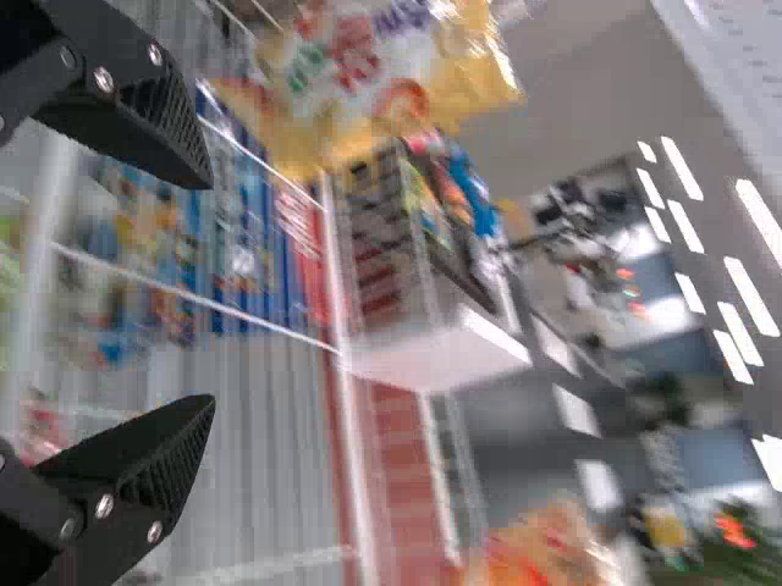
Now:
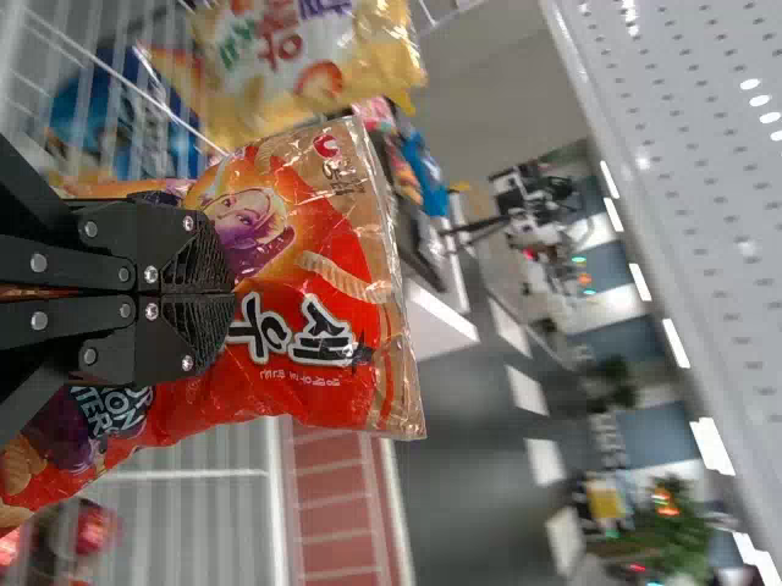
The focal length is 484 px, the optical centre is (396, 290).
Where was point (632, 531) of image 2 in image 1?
[697, 561]
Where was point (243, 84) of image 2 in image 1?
[314, 109]
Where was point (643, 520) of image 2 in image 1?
[709, 549]
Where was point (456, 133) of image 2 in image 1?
[499, 150]
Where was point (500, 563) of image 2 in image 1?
out of view
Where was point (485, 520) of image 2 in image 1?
hidden
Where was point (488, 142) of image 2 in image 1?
[532, 157]
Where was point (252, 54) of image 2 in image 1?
[323, 77]
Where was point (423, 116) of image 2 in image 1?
[465, 134]
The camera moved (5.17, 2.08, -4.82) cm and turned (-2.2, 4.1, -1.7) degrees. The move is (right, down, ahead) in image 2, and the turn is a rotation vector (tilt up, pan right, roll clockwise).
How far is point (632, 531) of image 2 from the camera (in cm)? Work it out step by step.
Same point in image 1: (697, 561)
Lens distortion: small
Corrected for the turn = (697, 561) rotated by (2.2, -4.1, 1.7) degrees = (638, 535)
Shift in x = 638 - 632 = 6 px, too small to triangulate
Depth ≈ 577.6 cm
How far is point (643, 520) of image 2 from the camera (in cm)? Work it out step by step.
Same point in image 1: (709, 549)
Lens distortion: small
Corrected for the turn = (709, 549) rotated by (2.2, -4.1, 1.7) degrees = (650, 524)
Shift in x = 650 - 643 = 7 px, too small to triangulate
Depth ≈ 583.5 cm
